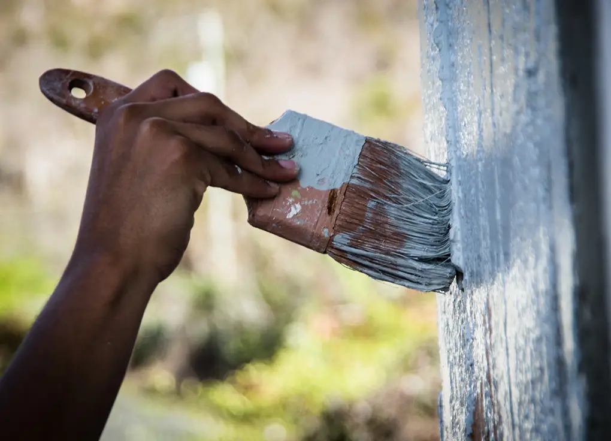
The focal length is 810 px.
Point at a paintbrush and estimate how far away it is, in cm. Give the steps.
Position in the image: (333, 194)
Opposite edges: (46, 72), (449, 243)
Size in pixels = √((449 − 46)² + (243 − 72)²) = 438 px
Physical size ≈ 23.5 cm
Depth = focal length × physical size ÷ size in pixels = 810 × 23.5 ÷ 438 = 43.5 cm
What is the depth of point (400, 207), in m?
0.44
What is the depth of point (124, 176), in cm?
42.2
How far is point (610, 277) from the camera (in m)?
0.29
